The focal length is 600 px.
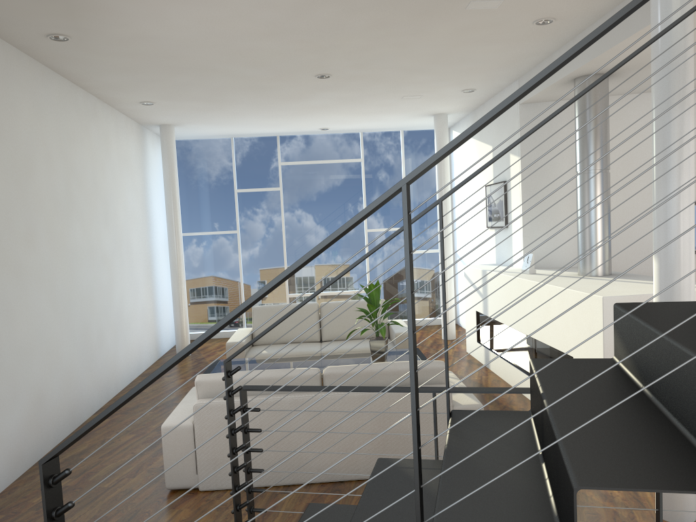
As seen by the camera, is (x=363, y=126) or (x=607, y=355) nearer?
(x=607, y=355)

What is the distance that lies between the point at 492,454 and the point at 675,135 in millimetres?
1544

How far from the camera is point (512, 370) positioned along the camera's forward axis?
14.9 feet

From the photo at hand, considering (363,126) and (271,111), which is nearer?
(271,111)

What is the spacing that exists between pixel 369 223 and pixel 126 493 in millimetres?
4936

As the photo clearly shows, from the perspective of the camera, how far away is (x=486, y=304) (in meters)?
5.10

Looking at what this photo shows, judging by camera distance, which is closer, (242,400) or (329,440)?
(242,400)

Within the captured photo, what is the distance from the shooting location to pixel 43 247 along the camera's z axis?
3726mm

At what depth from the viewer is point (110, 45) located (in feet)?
11.7

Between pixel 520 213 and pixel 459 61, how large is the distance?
142cm

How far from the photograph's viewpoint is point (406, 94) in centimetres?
529

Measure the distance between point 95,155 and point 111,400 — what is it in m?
1.94

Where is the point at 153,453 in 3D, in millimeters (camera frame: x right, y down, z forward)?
(-1141, 1036, 3542)

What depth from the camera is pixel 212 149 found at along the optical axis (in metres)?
7.22

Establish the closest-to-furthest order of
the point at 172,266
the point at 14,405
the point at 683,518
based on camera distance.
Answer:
1. the point at 683,518
2. the point at 14,405
3. the point at 172,266

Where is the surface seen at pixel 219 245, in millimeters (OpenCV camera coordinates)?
(-1556, -377, 7319)

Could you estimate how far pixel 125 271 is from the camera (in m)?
5.33

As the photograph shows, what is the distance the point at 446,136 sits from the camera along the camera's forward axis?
6.35 meters

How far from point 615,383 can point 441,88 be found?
405cm

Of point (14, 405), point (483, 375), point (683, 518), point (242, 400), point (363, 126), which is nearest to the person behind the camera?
point (242, 400)

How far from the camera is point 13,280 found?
11.0ft

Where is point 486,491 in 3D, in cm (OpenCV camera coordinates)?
(31, 47, 133)

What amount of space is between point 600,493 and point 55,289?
132 inches
